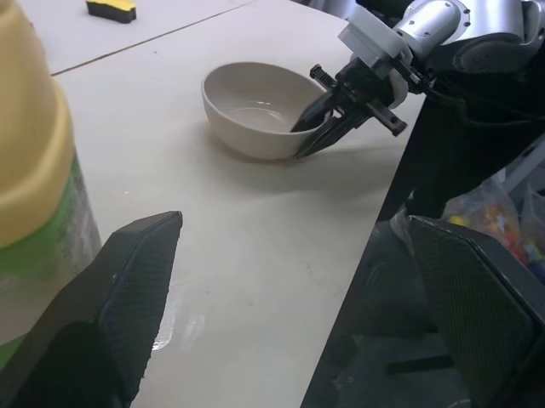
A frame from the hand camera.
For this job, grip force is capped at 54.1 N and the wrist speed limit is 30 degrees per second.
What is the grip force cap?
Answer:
The grip force is capped at 54.1 N.
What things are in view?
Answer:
bowl, robot arm, yellow-topped container, yellow and black block, plastic bags, table
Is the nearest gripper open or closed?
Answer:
open
What's the 3D distance the point at <443, 19> to the bowl seen at <256, 111> in cm? Tell me briefly.
Answer:
Roughly 19.4 cm in a straight line.
Determine the distance from the point at <473, 286> to the point at <134, 57>. (Unit: cm) Tell me briefly.
Answer:
Just about 45.3 cm.
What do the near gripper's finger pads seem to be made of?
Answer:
black textured rubber
Straight-line distance, the point at <122, 254> to the point at <347, 184> in cm? Tell me briefly.
Answer:
That's roughly 28.0 cm.
please estimate depth for the bowl seen at <256, 111>
(Unit: cm) Tell me briefly.
Answer:
Approximately 37.3 cm.
